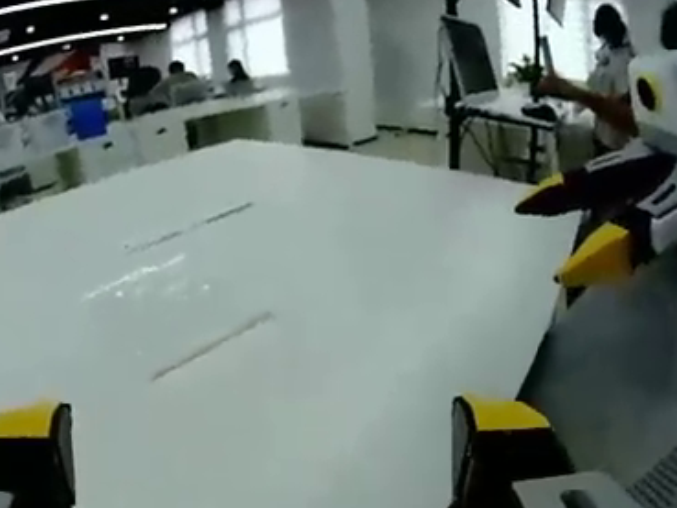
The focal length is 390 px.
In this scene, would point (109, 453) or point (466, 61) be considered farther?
point (466, 61)

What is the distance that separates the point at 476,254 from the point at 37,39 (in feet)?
22.22

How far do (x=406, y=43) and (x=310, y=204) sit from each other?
503.6cm

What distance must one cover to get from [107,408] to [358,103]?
5.02m

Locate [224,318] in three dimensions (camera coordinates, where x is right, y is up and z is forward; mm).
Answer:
(-128, -75, 428)

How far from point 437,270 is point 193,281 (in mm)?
330

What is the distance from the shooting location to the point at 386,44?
498.4cm

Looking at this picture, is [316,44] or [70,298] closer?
[70,298]

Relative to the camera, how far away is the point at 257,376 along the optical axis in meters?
0.35

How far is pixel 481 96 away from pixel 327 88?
4026mm

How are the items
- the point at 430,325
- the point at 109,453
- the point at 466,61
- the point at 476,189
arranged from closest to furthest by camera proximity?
the point at 109,453 → the point at 430,325 → the point at 476,189 → the point at 466,61

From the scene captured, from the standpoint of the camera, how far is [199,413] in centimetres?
30.2

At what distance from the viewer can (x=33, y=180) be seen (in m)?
3.23

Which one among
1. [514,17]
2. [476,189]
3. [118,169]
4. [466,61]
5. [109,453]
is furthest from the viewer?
[514,17]

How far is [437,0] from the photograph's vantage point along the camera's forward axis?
4307mm

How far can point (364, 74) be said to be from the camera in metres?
4.77

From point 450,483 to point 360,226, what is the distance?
45.9 cm

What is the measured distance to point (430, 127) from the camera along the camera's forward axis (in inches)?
203.19

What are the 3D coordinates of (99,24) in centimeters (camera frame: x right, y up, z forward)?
(-371.3, 377.3, 464.9)

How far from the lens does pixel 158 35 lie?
211.13 inches

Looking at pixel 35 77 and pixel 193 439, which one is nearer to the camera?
pixel 193 439

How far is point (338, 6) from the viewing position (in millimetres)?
4168

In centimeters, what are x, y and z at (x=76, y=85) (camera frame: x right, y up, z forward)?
(-399.2, 265.4, 464.5)
